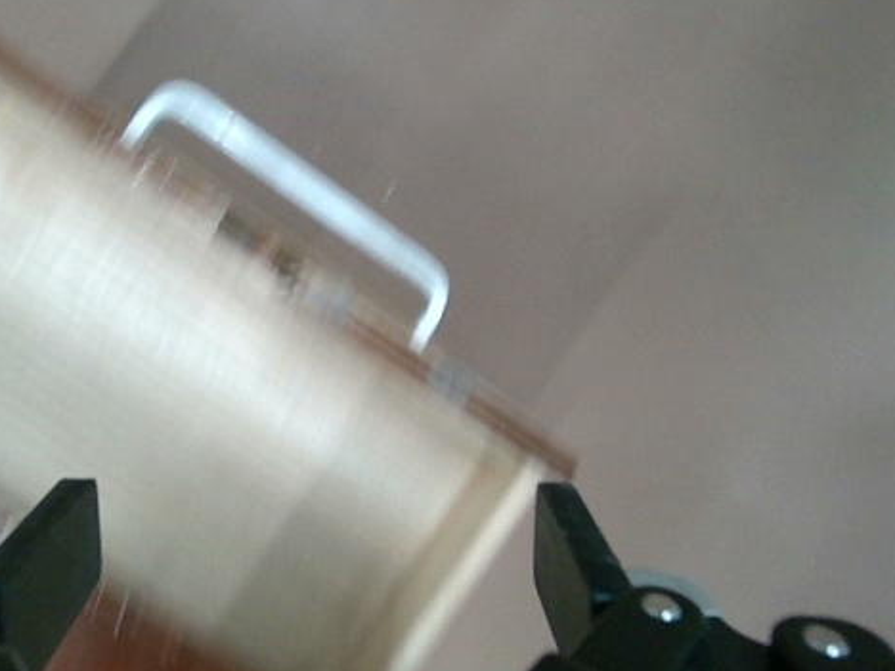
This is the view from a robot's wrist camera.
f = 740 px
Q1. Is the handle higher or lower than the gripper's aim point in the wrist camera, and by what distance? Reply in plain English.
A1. 4.8 inches up relative to the gripper axis.

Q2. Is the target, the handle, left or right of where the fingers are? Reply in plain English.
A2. For the handle, it's left.

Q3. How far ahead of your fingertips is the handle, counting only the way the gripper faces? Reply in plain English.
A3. Approx. 12.8 inches.

